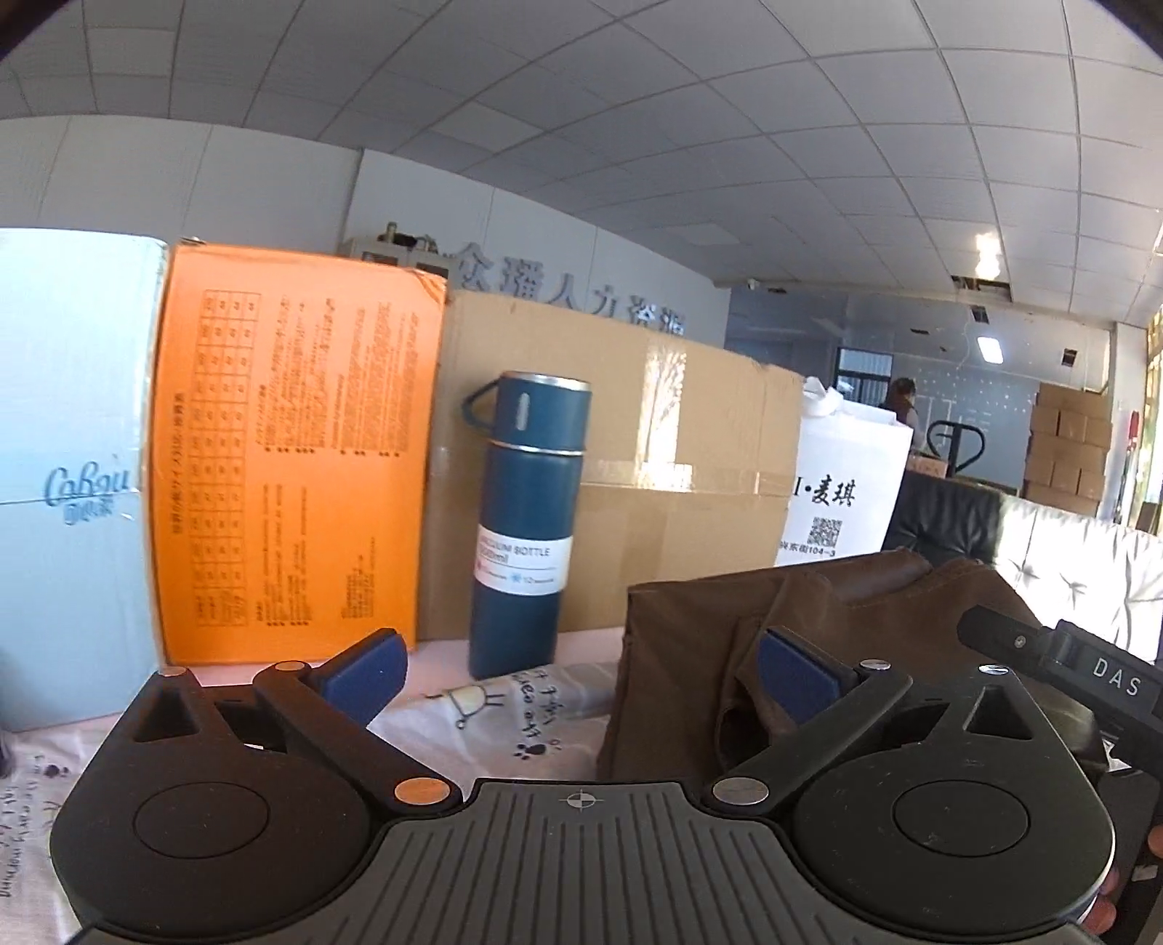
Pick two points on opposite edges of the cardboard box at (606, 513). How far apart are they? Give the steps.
Physical span ≈ 27.4 cm
Opposite edges: (596, 627), (625, 323)
Span in pixels = sqrt((625 - 596)^2 + (627 - 323)^2) = 305 px
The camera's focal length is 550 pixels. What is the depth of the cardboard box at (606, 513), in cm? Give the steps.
Depth = focal length * physical span / span in pixels = 550 * 27.4 / 305 = 49.4 cm
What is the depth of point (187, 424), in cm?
27.5
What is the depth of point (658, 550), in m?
0.513
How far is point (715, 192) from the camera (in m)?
3.363
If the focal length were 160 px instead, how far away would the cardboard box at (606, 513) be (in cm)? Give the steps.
Depth = focal length * physical span / span in pixels = 160 * 27.4 / 305 = 14.4 cm
